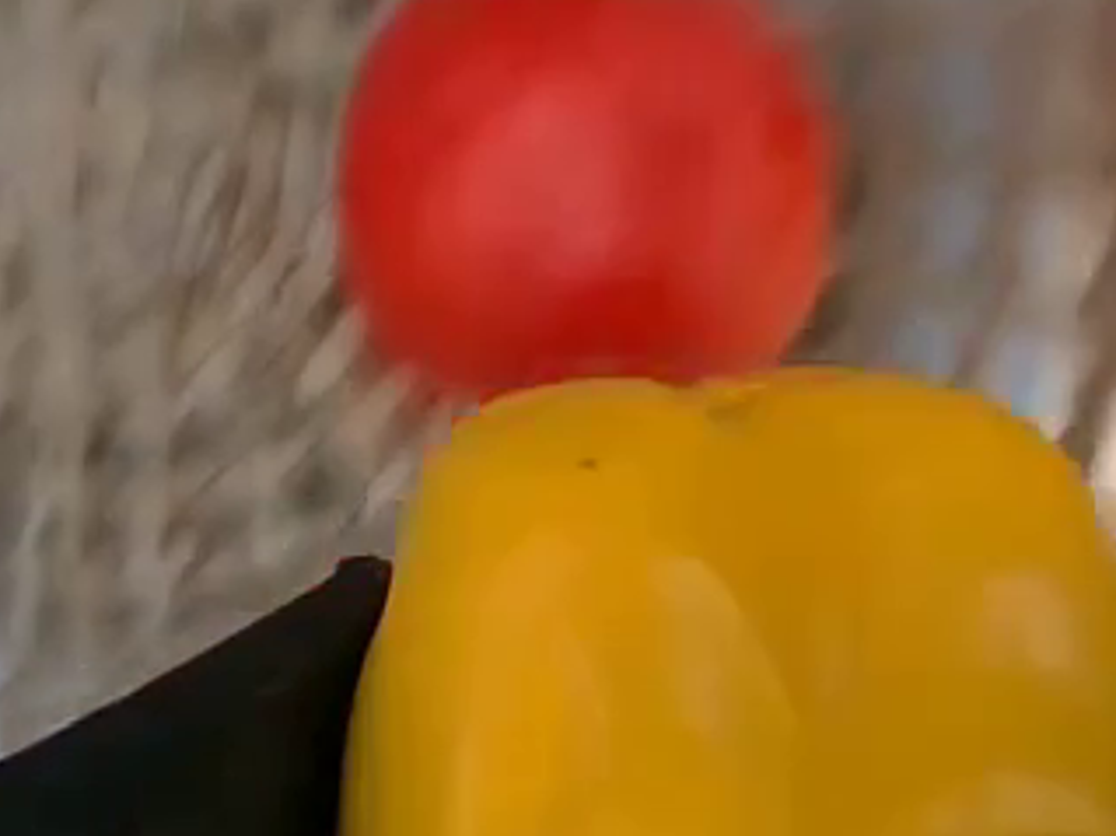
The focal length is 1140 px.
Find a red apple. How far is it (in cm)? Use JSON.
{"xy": [585, 169], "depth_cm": 14.5}
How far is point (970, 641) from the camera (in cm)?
7.9
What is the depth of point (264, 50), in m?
0.20
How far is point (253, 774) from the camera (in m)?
0.07
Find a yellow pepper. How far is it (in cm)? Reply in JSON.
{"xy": [753, 701], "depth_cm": 7.7}
